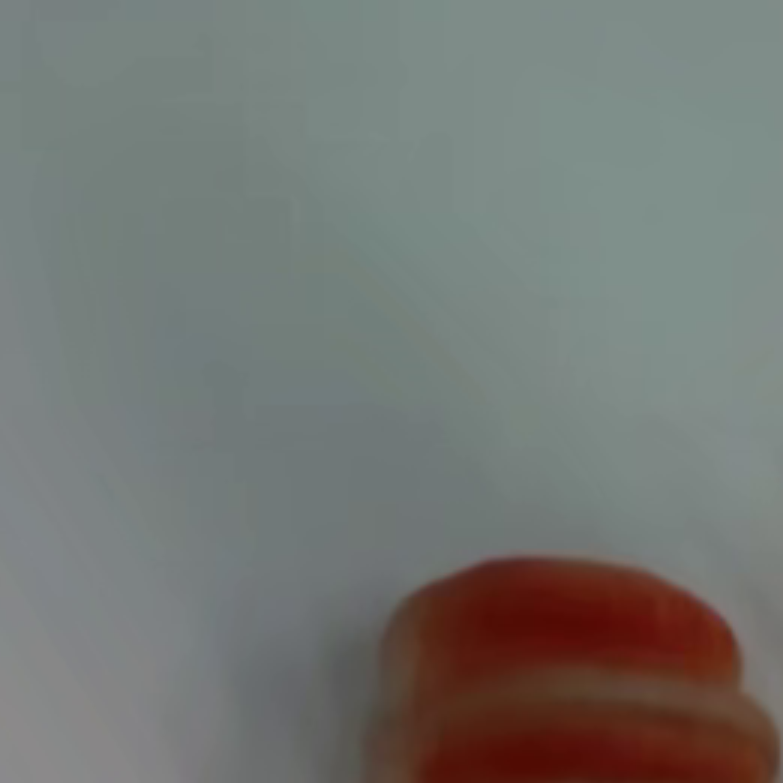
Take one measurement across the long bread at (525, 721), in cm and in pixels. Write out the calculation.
Actual span ≈ 5.7 cm
Edges: (376, 721), (772, 721)
Span in pixels = 772 − 376 = 396 px
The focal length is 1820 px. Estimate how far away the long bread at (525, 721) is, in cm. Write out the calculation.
Depth = focal length × actual span / span in pixels = 1820 × 5.7 / 396 = 26.2 cm
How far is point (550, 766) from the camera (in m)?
0.240
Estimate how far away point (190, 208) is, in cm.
32.9
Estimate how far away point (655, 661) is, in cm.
25.6
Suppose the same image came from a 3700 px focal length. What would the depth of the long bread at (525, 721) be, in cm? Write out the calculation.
Depth = focal length × actual span / span in pixels = 3700 × 5.7 / 396 = 53.3 cm
